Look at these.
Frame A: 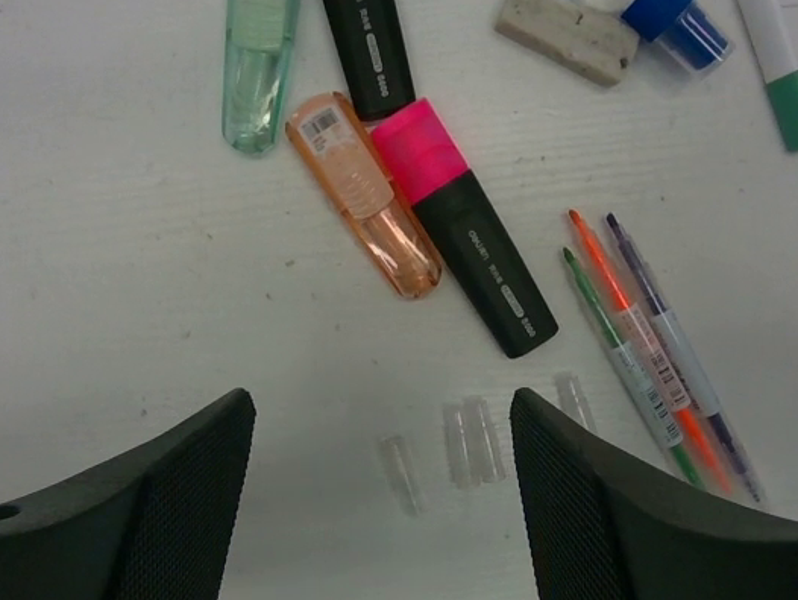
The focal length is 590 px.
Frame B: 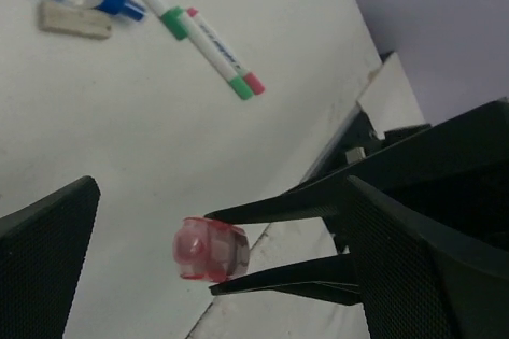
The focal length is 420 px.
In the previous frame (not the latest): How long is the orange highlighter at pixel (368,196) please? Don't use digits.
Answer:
nine centimetres
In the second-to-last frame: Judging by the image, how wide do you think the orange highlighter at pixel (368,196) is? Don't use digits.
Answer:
two centimetres
